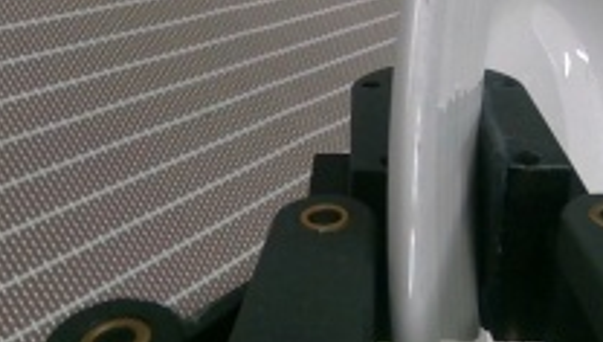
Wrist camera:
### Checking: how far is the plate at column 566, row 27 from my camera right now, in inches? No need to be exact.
7

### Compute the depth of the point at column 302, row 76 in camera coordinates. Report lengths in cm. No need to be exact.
26

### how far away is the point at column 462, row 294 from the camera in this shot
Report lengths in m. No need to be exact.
0.08

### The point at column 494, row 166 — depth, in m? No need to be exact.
0.08

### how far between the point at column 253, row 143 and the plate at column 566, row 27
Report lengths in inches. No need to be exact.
4

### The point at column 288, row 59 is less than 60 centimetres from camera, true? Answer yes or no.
yes

